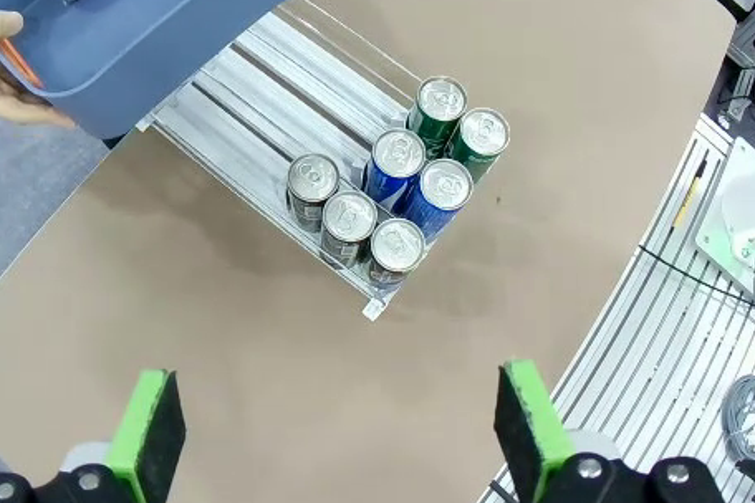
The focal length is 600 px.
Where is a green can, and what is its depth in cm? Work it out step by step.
Location: (439, 108)
Edge pixels: (416, 106), (456, 126)
Size in the image = √((456 - 416)² + (126 - 106)²) = 45 px
Physical size ≈ 4.5 cm
Depth = focal length × physical size / size in the image = 600 × 4.5 / 45 = 60.0 cm
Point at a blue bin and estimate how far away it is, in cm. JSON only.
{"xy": [141, 55], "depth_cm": 42.5}
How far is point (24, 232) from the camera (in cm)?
153.3
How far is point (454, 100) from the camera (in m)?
0.59
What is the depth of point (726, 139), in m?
0.92
